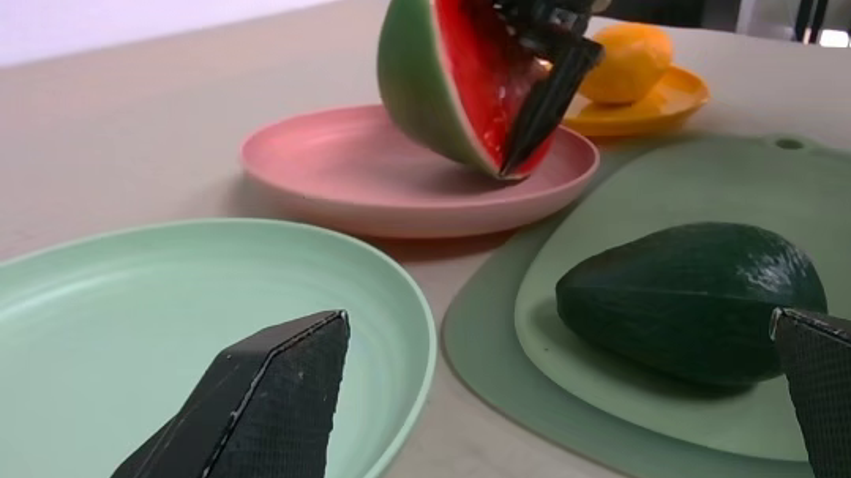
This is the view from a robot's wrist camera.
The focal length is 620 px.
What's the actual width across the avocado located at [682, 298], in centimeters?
The avocado located at [682, 298]: about 5.2 cm.
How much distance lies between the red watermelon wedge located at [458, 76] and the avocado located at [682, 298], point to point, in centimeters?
Estimated: 15.2 cm.
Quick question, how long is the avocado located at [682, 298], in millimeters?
I'd guess 87 mm.
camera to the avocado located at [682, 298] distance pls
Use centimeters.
The avocado located at [682, 298] sits about 19.1 cm away.
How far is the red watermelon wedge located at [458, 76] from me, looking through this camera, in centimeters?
I'd say 27.9 cm.
